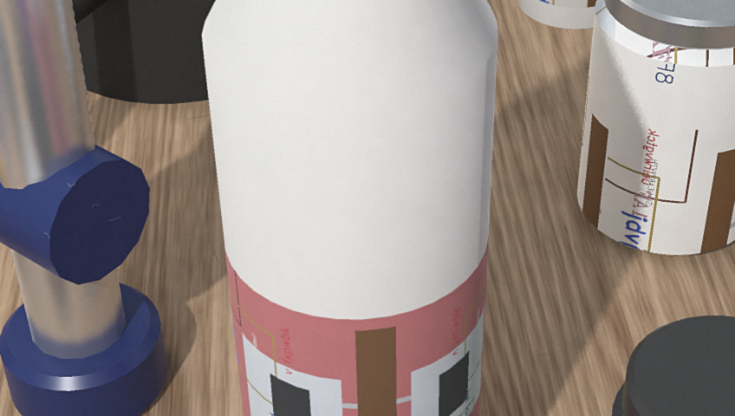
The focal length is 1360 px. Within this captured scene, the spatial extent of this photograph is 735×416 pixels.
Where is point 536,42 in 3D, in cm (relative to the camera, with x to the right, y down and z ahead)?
(10.4, -10.1, 83.6)

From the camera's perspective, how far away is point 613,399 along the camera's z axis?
1.977 ft

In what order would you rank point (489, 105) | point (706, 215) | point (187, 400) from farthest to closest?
point (706, 215) → point (187, 400) → point (489, 105)

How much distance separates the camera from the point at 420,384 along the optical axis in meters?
0.45

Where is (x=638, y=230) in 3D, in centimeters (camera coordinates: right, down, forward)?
(13.2, 1.1, 66.6)

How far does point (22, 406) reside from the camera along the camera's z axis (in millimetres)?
591

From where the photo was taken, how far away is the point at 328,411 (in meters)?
0.45

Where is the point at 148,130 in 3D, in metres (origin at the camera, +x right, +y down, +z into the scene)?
(-0.124, -0.044, 0.771)

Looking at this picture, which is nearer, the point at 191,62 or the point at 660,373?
the point at 660,373

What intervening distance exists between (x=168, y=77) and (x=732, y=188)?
0.32m

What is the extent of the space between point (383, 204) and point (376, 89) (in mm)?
38

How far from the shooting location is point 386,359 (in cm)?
43.3

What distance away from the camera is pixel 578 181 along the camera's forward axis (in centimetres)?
70.2

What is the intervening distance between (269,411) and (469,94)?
14.1 cm

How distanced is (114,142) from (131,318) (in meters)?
0.19

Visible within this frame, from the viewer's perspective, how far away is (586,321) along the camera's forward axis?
64.2cm

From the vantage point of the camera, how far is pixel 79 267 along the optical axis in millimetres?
536

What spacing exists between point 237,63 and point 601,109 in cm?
30.3

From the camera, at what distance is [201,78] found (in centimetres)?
78.3

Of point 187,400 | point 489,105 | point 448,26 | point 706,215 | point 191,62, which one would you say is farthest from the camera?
point 191,62

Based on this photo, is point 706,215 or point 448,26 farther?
point 706,215
